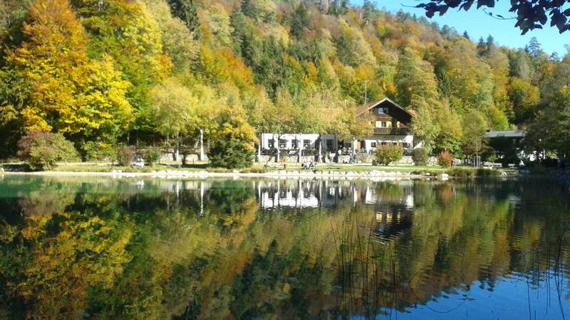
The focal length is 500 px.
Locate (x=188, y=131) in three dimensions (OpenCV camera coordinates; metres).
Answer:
(-8.45, -2.52, 43.41)

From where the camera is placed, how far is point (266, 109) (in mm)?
46875

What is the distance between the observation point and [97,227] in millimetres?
13734

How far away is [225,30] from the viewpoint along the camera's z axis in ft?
252

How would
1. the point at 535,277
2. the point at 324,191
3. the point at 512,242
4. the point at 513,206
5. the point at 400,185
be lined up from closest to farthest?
the point at 535,277
the point at 512,242
the point at 513,206
the point at 324,191
the point at 400,185

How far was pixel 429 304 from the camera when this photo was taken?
303 inches

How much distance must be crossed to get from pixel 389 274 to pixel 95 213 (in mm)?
10764

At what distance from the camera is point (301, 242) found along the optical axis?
11930mm

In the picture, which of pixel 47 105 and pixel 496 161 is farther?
pixel 496 161

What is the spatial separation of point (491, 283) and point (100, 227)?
10056 mm

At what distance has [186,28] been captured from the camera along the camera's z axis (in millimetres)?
54969

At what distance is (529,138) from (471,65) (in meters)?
32.3

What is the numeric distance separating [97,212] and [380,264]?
34.2 feet

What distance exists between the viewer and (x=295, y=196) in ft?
74.2

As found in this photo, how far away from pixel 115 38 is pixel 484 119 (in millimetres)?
46292

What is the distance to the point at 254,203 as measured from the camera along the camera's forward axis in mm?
19797

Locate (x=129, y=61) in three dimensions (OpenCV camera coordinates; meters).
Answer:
(-13.48, -8.55, 42.97)

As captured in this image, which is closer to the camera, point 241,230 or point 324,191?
point 241,230

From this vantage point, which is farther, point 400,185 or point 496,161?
point 496,161

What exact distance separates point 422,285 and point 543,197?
704 inches

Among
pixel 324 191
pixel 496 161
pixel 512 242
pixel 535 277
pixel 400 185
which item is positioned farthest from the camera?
pixel 496 161

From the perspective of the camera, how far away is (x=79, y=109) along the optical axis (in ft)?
124

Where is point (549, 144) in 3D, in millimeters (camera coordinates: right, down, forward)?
(23038, -1333, 43188)
